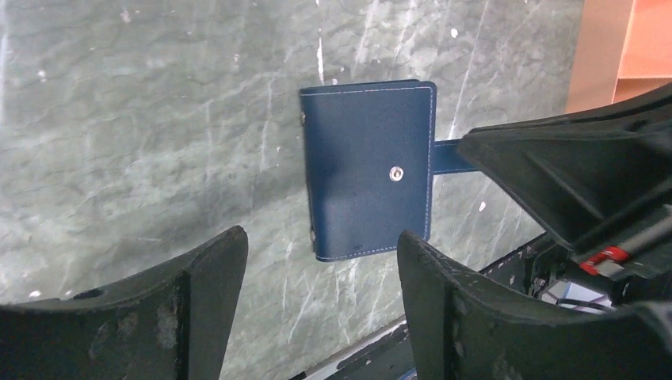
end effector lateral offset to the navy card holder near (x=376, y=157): right: 3.0 cm
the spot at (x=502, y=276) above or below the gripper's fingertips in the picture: below
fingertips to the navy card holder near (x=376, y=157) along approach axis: 6.0 cm
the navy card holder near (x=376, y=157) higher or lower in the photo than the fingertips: higher
